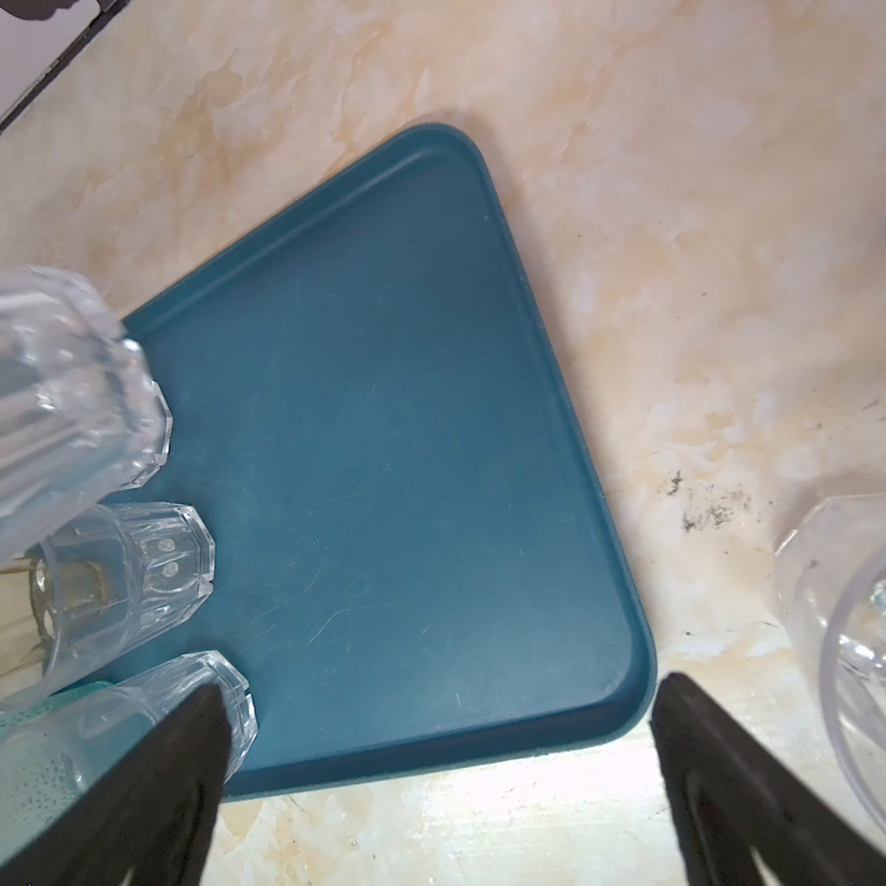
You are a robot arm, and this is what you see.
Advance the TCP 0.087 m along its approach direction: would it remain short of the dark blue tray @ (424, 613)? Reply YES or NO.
YES
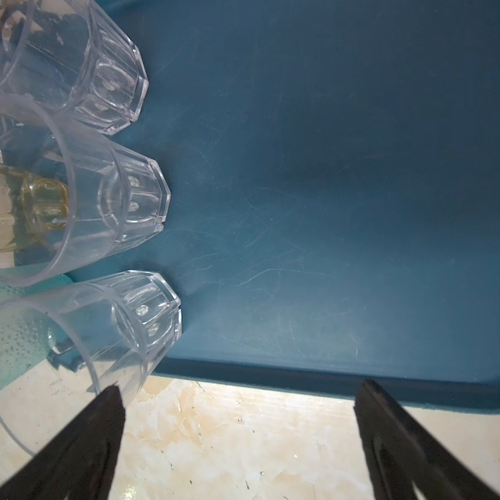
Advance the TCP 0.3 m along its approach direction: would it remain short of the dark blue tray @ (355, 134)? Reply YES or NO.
NO
